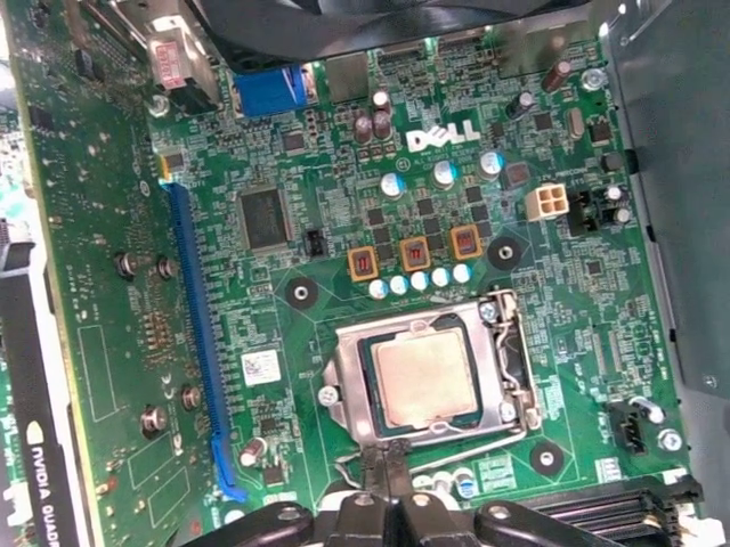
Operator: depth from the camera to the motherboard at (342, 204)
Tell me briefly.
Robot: About 16.5 cm.
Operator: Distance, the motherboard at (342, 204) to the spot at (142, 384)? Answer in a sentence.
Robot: I'd say 8.9 cm.
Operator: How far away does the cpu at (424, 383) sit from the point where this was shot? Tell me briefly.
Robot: Roughly 15.6 cm from the viewpoint.
